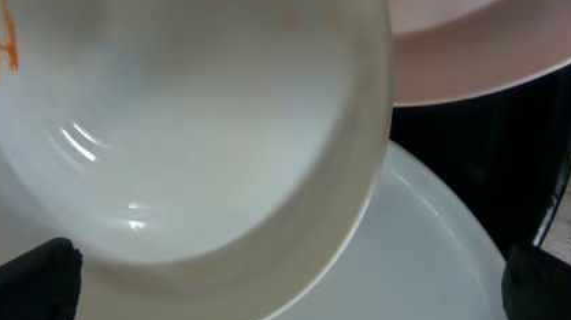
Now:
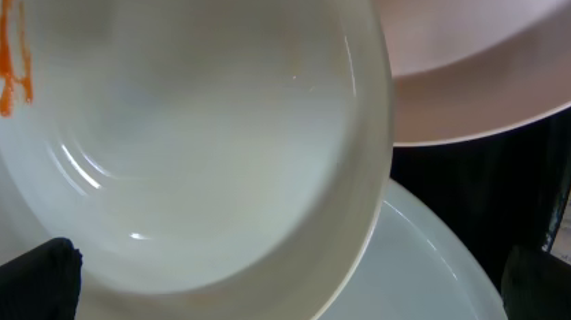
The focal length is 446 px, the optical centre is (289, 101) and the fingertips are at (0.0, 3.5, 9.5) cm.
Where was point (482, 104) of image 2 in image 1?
[487, 60]
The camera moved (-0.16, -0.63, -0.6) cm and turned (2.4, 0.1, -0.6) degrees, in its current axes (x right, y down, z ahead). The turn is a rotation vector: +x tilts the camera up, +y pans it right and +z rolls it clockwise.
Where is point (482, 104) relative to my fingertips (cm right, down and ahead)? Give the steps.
Match in image 1: (487, 60)
Lens distortion: small
Without the rotation = (487, 60) rotated by (-2.4, -0.1, 0.6) degrees = (486, 81)
Shift in y = 81 − 104 = -23 px
Pixels from centre = 81 − 101 = -20 px
Depth = (focal length × move down − pixels from centre × move ahead) ÷ shift = (446 × (-0.63) − (-20) × (-0.6)) ÷ (-23) = (-280.98 − 12) ÷ (-23) = -292.98 ÷ (-23) = 12.7 cm
Right of the camera = (x − centre x) × depth ÷ focal length = (482 − 289) × 12.7 ÷ 446 = 5.5 cm
Down from the camera = (y − centre y) × depth ÷ focal length = (104 − 101) × 12.7 ÷ 446 = 0.1 cm
From the fingertips = (right, down, depth) − fingertips = (5.5, 0.1, 12.7) − (0.0, 3.5, 9.5) = (5.5, -3.4, 3.2) cm
Is that point where the fingertips would close? no
